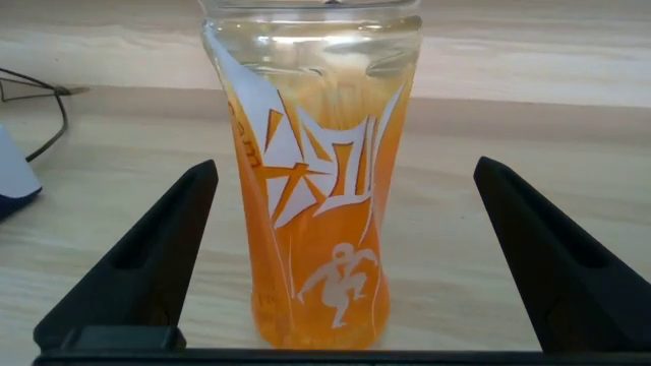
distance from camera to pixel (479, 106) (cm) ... 43.3
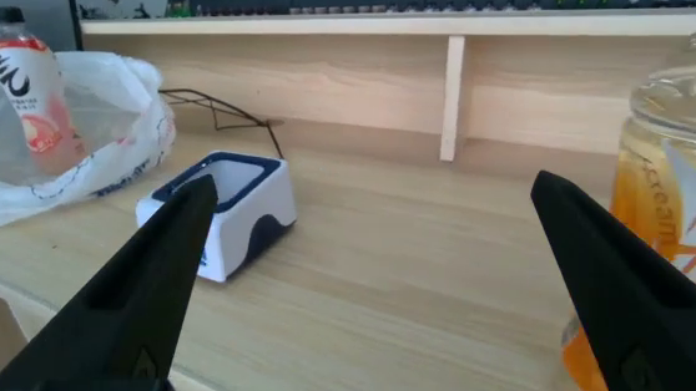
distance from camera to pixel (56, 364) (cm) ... 6.3
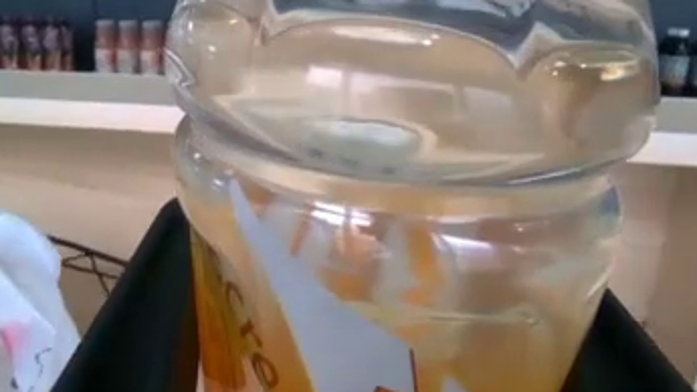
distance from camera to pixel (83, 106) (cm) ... 43.5
